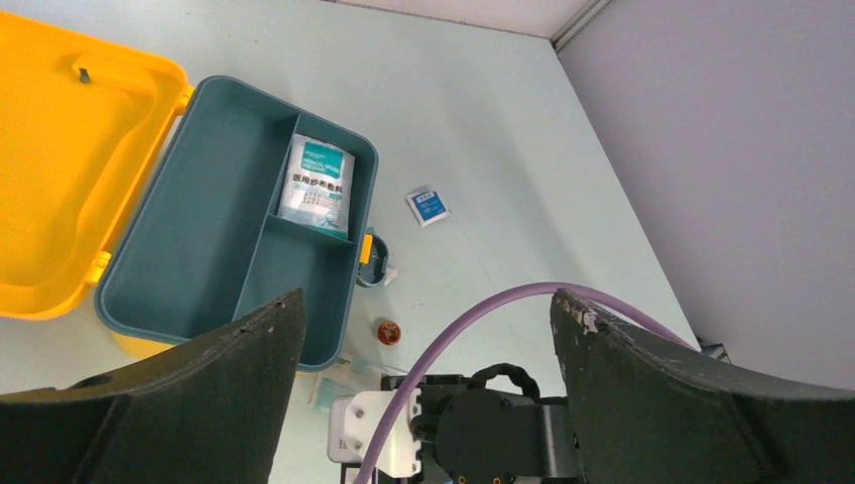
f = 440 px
Question: When the gripper slides sideways to push the white pouch, which side of the gripper leads, left or right, from the camera's view? Format: JSON
Answer: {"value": "left"}

Question: Rotating the image by a full turn, which half holds the dark teal tray located at [212, 256], right or left? Format: JSON
Answer: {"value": "left"}

